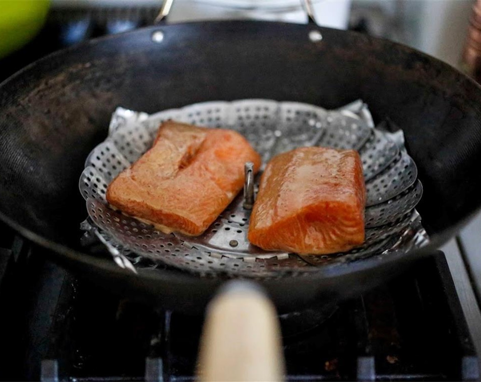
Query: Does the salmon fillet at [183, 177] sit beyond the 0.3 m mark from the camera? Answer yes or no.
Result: yes
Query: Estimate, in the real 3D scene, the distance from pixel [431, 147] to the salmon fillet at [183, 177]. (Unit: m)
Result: 0.172 m
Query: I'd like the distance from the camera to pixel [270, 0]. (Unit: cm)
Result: 63.0 cm
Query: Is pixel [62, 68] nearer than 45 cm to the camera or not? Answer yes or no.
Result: no
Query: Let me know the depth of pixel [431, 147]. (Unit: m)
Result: 0.564 m
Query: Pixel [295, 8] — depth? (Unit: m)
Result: 0.641 m
